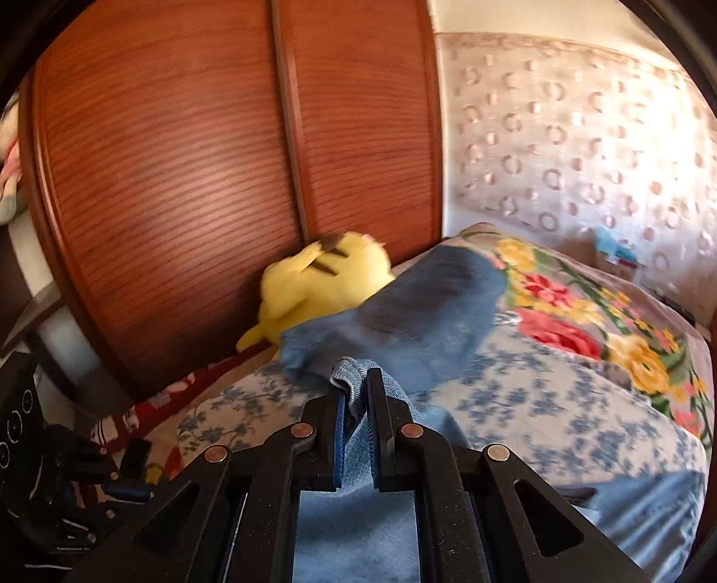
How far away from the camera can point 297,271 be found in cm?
54.7

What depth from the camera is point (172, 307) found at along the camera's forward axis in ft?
1.794

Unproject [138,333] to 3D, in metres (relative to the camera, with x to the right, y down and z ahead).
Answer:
(-0.514, 0.090, 0.495)

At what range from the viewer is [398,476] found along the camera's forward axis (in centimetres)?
6.4

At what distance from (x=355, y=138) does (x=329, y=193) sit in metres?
0.197

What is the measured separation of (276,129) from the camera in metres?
0.581

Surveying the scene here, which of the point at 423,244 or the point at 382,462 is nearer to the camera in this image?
the point at 382,462

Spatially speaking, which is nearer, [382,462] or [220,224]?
[382,462]

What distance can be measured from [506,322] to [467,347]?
0.080 metres

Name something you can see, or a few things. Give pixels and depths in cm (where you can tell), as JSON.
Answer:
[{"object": "bright flowered blanket", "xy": [584, 323]}, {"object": "wooden wardrobe", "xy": [199, 154], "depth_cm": 48.0}]

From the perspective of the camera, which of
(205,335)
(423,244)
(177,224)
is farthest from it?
(423,244)

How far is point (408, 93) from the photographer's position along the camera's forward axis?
825mm

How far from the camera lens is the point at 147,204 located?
0.437 meters

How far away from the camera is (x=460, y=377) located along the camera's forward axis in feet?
0.699

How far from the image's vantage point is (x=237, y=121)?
505 millimetres

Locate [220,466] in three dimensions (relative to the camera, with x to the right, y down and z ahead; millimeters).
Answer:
(-39, 48, 59)

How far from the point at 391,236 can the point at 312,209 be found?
0.378 meters

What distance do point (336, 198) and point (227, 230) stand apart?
333 mm
